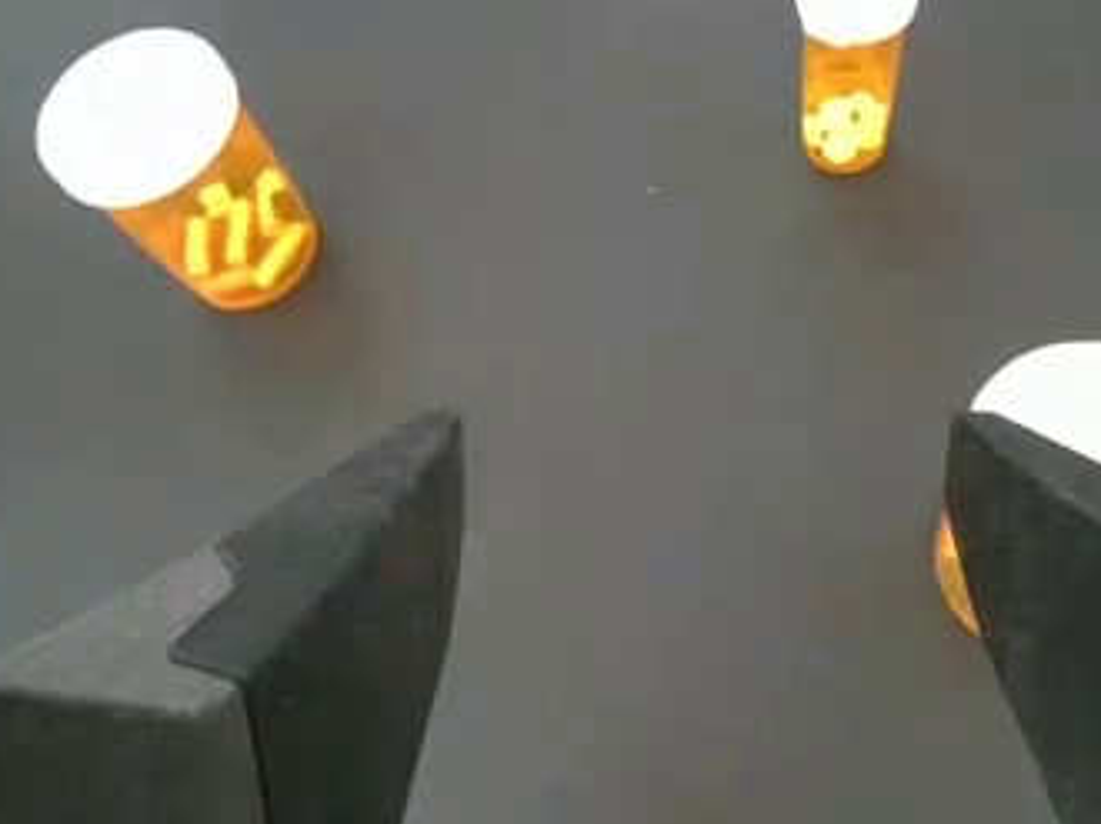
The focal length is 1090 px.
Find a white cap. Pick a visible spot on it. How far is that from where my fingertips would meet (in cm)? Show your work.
Where the fingertips would meet: at (703, 477), depth ≈ 11.0 cm
White cap: at (138, 115), depth ≈ 24.4 cm
Forward = object depth - fingertip depth = 24.4 - 11.0 = 13.4 cm
Right of the fingertips ≈ -11.5 cm
Down from the fingertips ≈ -5.8 cm
Straight-line distance = √(forward² + right² + down²) = √(13.4² + (-11.5)² + (-5.8)²) = 18.6 cm
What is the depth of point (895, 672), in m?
0.228
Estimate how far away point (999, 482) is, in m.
0.094
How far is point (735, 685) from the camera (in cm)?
23.1
